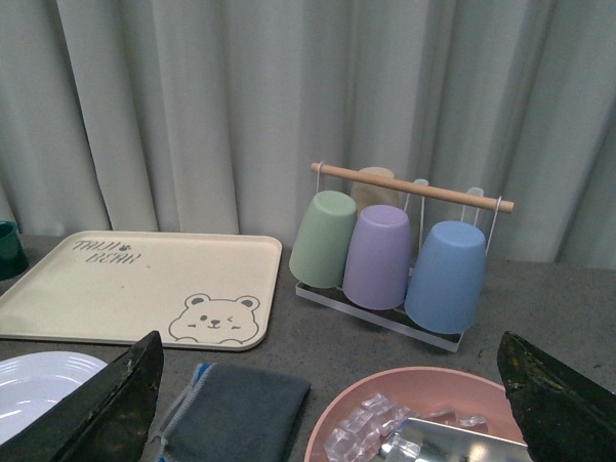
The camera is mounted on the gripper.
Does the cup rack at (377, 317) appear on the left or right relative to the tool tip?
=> Right
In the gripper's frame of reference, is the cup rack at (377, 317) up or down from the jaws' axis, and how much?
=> Down by 0.269 meters
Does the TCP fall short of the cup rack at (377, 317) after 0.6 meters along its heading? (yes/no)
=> No
